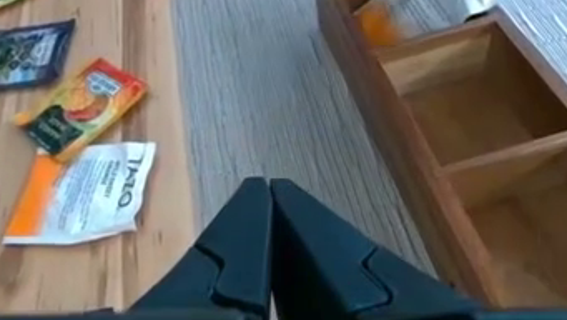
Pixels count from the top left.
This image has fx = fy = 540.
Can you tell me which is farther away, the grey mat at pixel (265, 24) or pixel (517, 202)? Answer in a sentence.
When the grey mat at pixel (265, 24) and pixel (517, 202) are compared by camera distance, the farther is the grey mat at pixel (265, 24).

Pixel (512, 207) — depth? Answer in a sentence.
Pixel (512, 207) sits 0.272 m from the camera.

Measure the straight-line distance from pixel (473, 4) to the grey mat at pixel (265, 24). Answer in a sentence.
Measured in 3D, the distance from pixel (473, 4) to the grey mat at pixel (265, 24) is 0.142 m.

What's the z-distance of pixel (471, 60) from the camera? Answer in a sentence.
In camera coordinates, pixel (471, 60) has a depth of 0.304 m.

